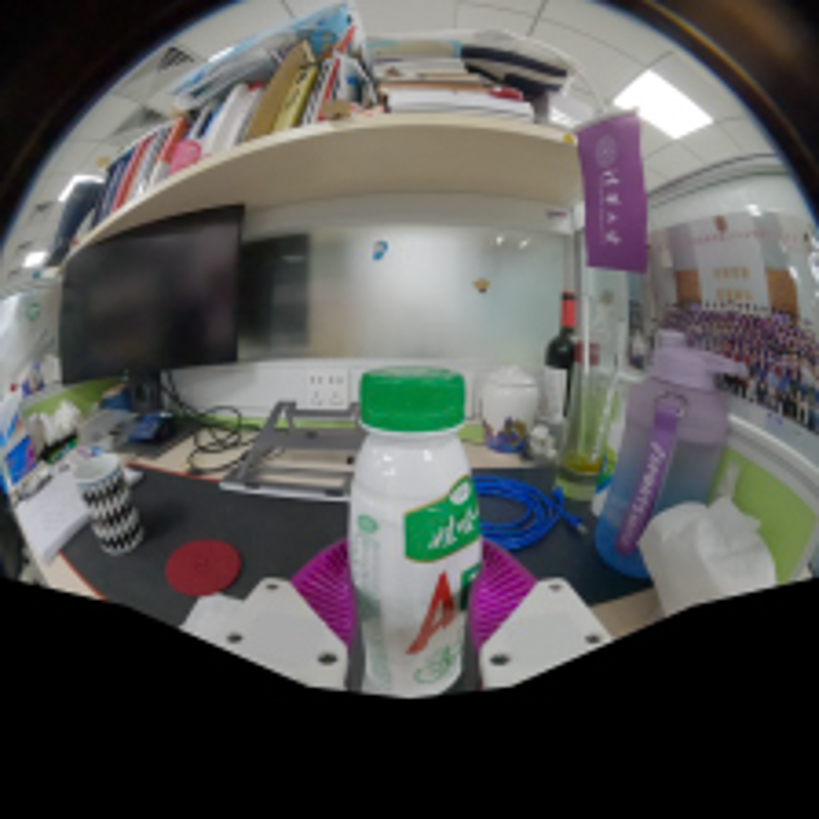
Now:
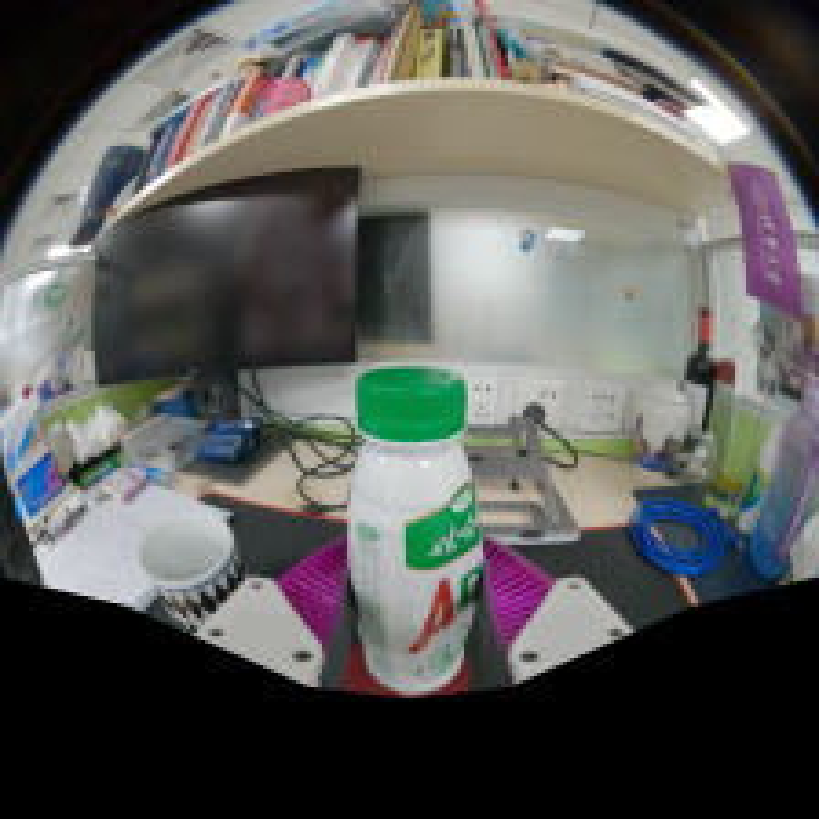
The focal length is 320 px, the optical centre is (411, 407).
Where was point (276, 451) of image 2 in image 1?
[185, 435]
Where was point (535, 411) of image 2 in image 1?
hidden
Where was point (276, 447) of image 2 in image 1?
[185, 432]
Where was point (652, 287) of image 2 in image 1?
[511, 278]
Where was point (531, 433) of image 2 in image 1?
hidden
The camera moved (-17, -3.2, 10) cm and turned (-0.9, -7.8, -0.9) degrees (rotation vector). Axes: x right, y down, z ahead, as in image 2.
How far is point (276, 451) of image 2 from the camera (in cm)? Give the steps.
In image 1: (185, 435)
Lens distortion: too large to triangulate
Depth by eye ≈ 51.6 cm
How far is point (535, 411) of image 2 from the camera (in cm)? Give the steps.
In image 1: hidden, so can't triangulate
Depth by eye ≈ 48.5 cm
